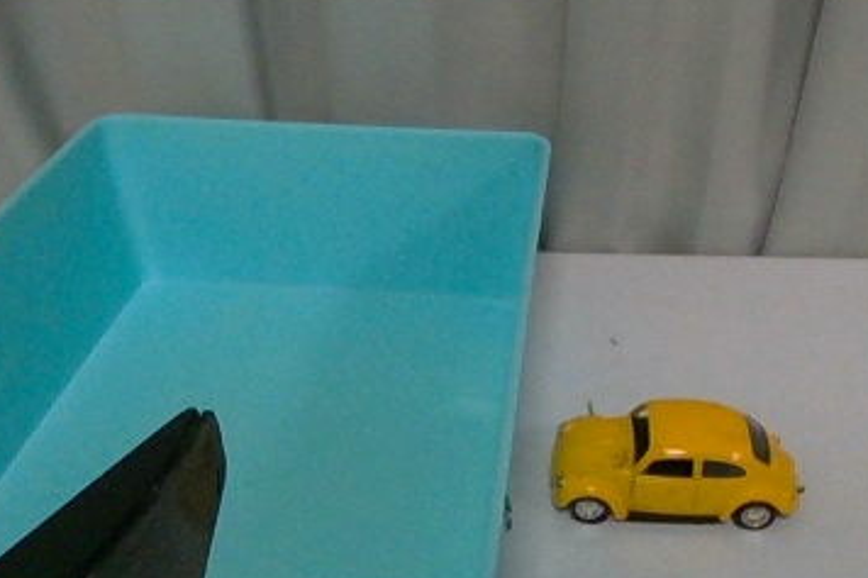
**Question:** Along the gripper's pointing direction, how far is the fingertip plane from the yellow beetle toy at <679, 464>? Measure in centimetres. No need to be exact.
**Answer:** 22 centimetres

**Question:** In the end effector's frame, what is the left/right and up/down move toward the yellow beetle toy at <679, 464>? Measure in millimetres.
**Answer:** right by 60 millimetres, then down by 219 millimetres

